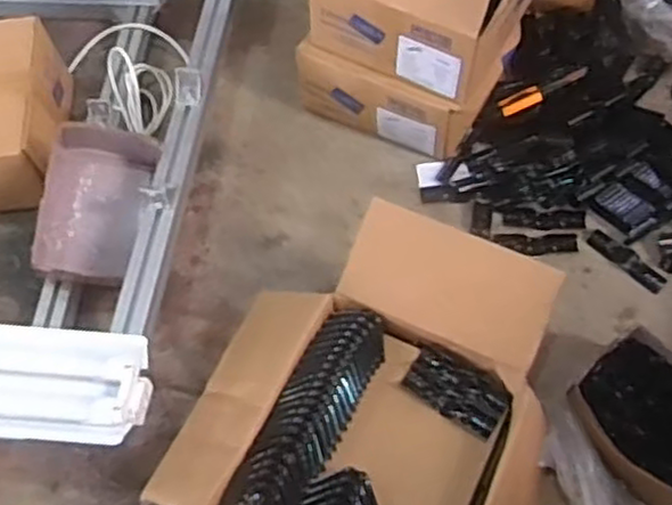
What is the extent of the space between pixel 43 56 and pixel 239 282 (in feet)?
1.575

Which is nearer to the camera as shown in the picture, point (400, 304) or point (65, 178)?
point (400, 304)

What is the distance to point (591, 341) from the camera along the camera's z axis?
3.581 feet

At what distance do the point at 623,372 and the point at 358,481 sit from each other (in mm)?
390

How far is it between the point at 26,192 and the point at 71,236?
0.398 feet

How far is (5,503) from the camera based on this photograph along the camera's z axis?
41.24 inches

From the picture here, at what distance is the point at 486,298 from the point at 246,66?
0.655 meters

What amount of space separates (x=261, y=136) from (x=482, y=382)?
56.9cm

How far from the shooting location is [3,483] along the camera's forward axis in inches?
41.55

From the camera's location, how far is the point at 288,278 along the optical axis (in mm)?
1197

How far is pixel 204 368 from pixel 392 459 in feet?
1.041

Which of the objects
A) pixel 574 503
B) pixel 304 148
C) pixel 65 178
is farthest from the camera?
pixel 304 148

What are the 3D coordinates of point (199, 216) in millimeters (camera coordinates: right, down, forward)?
(-205, -58, 1204)

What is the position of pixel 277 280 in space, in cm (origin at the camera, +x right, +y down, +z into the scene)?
(-8.6, 4.2, 119.2)

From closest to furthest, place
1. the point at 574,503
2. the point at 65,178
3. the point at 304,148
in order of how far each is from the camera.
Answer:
the point at 574,503
the point at 65,178
the point at 304,148

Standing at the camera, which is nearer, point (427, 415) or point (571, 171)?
point (427, 415)

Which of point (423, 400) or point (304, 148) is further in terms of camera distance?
point (304, 148)

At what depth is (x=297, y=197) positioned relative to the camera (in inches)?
48.87

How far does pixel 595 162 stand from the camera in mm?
1183

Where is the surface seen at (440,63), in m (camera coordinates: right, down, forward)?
(0.154, -0.276, 1.101)

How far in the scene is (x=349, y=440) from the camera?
96.3 centimetres

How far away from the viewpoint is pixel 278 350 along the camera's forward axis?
0.986m

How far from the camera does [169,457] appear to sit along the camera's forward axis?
0.974 metres
